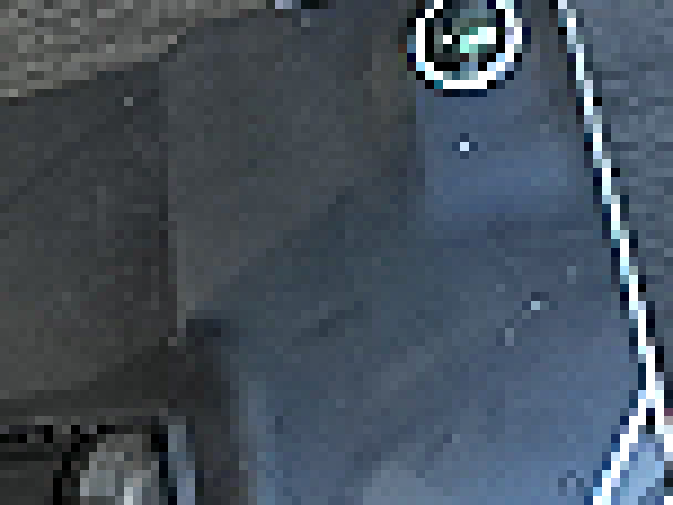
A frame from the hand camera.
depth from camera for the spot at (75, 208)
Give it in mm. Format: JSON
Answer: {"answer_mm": 527}
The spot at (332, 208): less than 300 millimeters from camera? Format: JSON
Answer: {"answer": false}
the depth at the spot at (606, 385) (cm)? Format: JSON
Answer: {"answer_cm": 40}
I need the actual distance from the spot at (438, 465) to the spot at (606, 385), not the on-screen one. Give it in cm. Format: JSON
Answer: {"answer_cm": 9}
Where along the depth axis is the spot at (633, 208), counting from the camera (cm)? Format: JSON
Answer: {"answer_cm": 70}
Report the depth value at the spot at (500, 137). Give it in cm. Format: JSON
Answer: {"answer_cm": 44}
